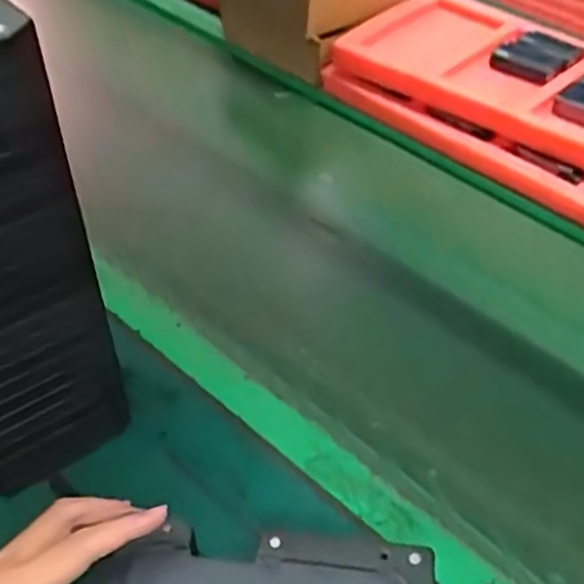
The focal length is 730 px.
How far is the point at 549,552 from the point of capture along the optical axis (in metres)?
0.47

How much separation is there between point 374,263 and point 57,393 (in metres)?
0.36

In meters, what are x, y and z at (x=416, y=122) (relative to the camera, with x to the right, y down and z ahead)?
(0.141, -0.182, 0.866)

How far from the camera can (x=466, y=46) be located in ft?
3.07

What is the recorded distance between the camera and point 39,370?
1.462ft

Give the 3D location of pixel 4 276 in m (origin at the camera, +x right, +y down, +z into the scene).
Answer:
(-0.154, -0.005, 0.403)

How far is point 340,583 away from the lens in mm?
402

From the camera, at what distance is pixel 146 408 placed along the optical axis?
0.55 meters

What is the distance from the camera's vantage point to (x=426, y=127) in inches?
33.82

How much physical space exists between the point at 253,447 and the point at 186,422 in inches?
2.35

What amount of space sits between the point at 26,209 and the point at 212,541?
0.22 m

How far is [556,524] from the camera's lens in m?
0.49

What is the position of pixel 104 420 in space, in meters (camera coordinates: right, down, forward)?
(-0.127, 0.089, 0.491)

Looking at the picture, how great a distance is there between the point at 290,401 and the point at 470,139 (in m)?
0.42

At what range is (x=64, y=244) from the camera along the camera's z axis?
16.25 inches

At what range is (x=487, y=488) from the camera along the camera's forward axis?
0.51 m
